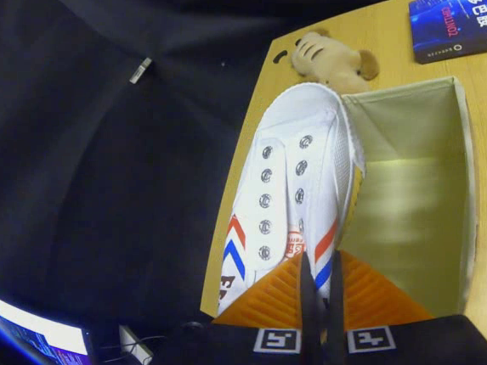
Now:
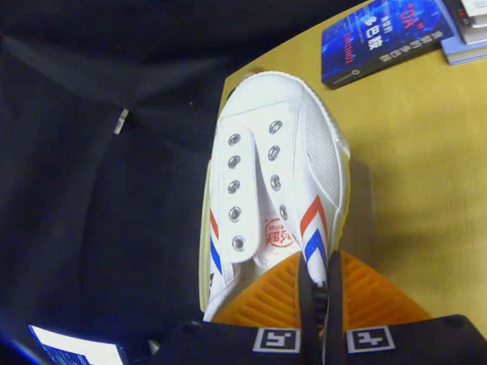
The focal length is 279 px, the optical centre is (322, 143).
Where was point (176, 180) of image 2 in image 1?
[188, 148]
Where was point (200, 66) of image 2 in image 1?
[245, 24]
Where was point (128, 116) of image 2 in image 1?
[150, 66]
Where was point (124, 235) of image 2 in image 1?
[114, 202]
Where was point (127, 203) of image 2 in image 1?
[125, 165]
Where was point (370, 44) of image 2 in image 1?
[480, 21]
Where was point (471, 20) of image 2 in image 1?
out of view
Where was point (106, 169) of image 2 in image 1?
[111, 122]
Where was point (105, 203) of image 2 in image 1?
[101, 161]
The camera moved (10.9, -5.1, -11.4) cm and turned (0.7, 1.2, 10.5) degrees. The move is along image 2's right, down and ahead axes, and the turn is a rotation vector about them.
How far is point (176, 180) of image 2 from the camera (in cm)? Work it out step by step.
In image 1: (188, 148)
Lens distortion: too large to triangulate
Estimated depth ≈ 97.4 cm
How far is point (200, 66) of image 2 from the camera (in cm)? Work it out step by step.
In image 1: (245, 24)
Lens distortion: too large to triangulate
Estimated depth ≈ 88.0 cm
